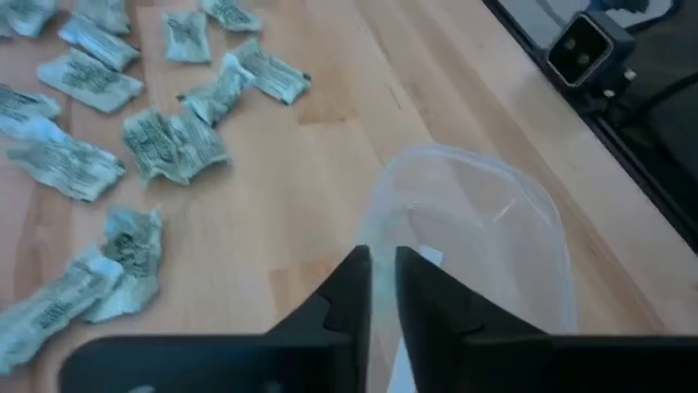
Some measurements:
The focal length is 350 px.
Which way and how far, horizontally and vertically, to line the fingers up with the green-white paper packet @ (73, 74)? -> 0.186 m to the left and 0.054 m up.
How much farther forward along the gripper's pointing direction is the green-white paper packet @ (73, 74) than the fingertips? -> 0.137 m.
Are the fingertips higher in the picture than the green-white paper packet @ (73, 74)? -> No.
